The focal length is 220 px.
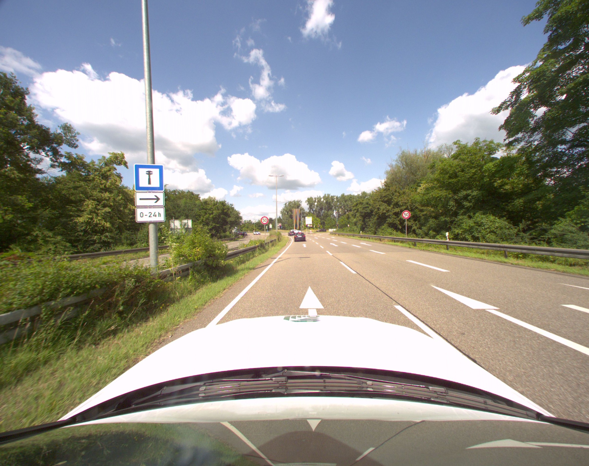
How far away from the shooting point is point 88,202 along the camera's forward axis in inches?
867

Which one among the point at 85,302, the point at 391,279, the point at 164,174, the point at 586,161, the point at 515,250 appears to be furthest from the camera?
the point at 586,161

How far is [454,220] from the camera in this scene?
19.7 meters

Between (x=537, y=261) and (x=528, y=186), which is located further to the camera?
(x=528, y=186)

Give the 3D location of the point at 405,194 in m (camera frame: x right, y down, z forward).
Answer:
(15.87, -5.46, 32.72)

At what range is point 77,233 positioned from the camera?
860 inches

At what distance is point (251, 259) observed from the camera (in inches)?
479

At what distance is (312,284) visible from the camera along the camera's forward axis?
6.51 metres

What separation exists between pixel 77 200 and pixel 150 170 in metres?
25.4

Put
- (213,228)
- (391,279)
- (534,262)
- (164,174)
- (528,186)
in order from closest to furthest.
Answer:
(164,174)
(391,279)
(534,262)
(528,186)
(213,228)

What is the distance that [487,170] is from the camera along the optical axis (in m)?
15.3

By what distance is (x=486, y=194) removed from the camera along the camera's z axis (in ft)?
55.0

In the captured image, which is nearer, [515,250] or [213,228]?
[515,250]

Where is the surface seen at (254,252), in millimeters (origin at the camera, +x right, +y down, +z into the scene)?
(-2687, 1236, 13292)

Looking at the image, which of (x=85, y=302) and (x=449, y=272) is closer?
(x=85, y=302)

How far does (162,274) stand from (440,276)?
25.9 ft

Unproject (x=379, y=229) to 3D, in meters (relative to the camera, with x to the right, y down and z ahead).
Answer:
(12.34, -0.33, 33.58)

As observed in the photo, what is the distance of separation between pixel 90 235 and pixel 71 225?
5.56 ft

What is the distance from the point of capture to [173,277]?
16.2ft

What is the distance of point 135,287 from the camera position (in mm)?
3696

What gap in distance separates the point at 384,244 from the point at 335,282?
1838cm

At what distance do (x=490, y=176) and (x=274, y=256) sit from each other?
694 inches

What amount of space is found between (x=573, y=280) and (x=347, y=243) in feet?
62.2
